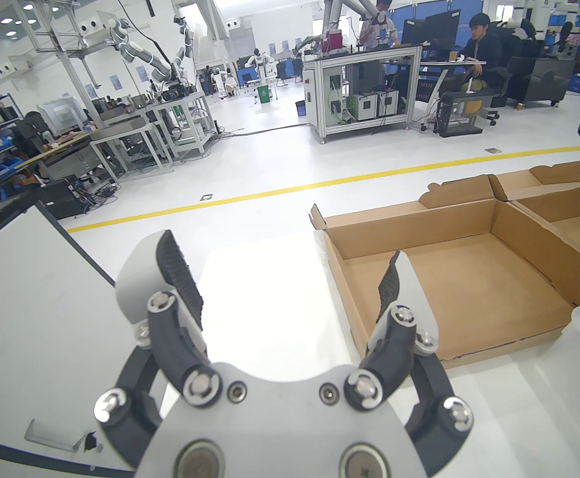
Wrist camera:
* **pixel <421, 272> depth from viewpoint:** 35.0cm
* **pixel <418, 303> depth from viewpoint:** 8.8cm
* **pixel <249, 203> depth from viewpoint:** 204.0cm
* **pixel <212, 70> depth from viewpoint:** 627.6cm
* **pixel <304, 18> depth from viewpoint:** 500.1cm
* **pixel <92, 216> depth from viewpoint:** 249.6cm
